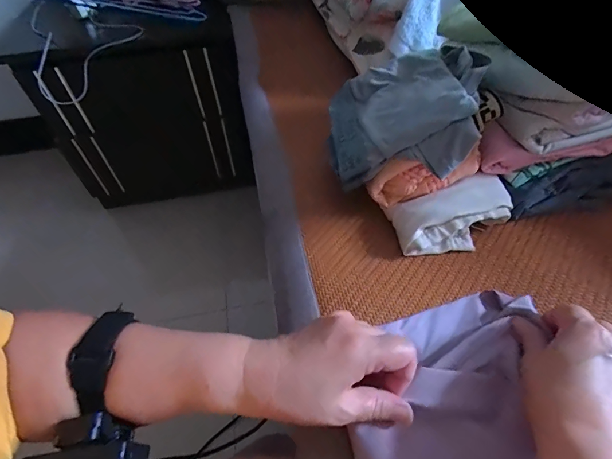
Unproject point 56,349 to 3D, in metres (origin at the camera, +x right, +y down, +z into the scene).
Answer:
(-0.168, 0.081, 0.241)

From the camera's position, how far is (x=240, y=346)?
0.249 m

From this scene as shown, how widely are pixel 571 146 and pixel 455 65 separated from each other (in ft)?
0.493

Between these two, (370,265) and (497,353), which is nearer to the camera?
(497,353)

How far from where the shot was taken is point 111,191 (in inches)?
40.91

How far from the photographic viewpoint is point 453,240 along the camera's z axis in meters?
0.383

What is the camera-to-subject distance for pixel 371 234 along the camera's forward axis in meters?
0.406

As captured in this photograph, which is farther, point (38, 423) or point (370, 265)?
point (370, 265)

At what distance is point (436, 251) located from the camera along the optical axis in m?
0.384

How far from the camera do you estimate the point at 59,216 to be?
1.359 metres

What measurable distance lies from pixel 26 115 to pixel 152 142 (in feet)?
1.800

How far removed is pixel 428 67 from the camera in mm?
400

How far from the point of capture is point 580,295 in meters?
0.340

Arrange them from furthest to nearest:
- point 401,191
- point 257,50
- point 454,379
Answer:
point 257,50 → point 401,191 → point 454,379

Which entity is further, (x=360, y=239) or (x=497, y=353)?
(x=360, y=239)

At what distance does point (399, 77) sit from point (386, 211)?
0.155m

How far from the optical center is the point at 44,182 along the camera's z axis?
4.349ft

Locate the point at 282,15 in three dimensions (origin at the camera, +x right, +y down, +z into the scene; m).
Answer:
(-0.053, -0.478, 0.800)

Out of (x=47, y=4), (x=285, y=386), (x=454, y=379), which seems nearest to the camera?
(x=285, y=386)

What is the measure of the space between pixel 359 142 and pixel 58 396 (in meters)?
0.335

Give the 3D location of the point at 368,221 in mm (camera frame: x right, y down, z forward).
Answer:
(74, -9, 420)

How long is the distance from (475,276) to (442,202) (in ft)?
0.272

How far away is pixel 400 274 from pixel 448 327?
0.069 m
